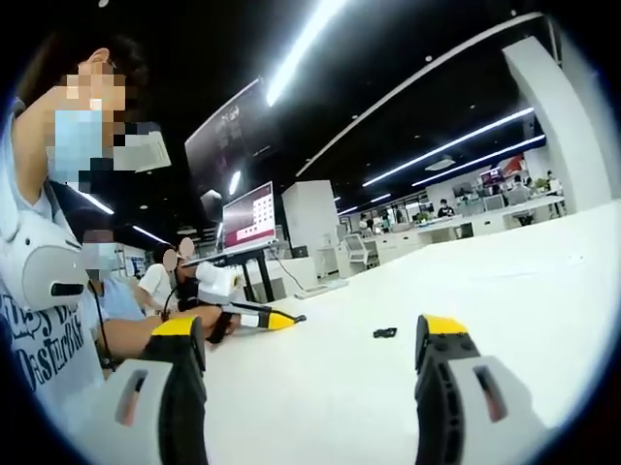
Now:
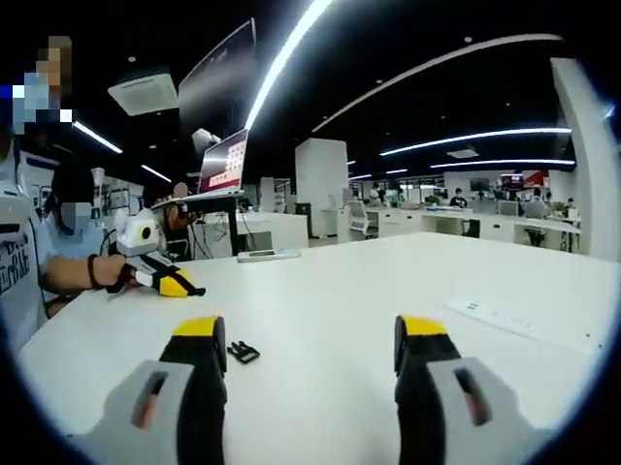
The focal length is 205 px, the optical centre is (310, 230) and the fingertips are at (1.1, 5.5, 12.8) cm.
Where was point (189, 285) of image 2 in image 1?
[290, 316]
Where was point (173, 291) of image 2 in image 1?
[281, 323]
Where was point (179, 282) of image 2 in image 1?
[283, 315]
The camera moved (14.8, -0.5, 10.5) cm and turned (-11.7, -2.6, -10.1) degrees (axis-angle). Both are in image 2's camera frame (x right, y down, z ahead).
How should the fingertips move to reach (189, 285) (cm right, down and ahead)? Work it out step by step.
Match in image 1: (290, 316)
Lens distortion: too large to triangulate
Estimated depth ≈ 28.1 cm
Right of the camera ≈ -19.5 cm
Down from the camera ≈ 8.8 cm
From the fingertips = (right, down, depth) − fingertips = (-19.5, 8.8, 28.1) − (1.1, 5.5, 12.8) = (-20.6, 3.3, 15.3) cm
Would the fingertips close on that exact spot? no
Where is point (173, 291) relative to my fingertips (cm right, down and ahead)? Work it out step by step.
Match in image 1: (281, 323)
Lens distortion: too large to triangulate
Estimated depth ≈ 25.9 cm
Right of the camera ≈ -21.6 cm
Down from the camera ≈ 9.5 cm
From the fingertips = (right, down, depth) − fingertips = (-21.6, 9.5, 25.9) − (1.1, 5.5, 12.8) = (-22.7, 4.0, 13.1) cm
Would the fingertips close on that exact spot? no
